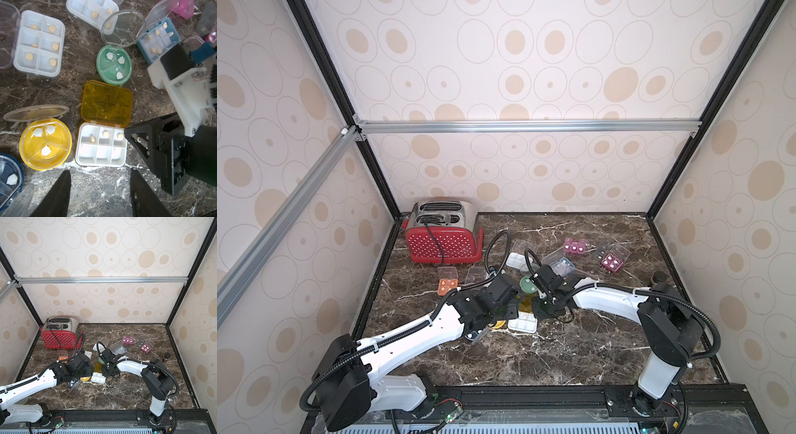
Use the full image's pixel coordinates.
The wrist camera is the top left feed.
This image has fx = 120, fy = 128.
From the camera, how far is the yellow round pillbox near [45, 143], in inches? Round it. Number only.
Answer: 8
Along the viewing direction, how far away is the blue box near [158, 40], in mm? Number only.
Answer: 285
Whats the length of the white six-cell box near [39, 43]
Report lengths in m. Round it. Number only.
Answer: 0.09
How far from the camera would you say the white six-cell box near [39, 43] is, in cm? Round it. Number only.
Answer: 20
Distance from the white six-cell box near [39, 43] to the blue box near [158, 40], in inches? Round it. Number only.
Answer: 10
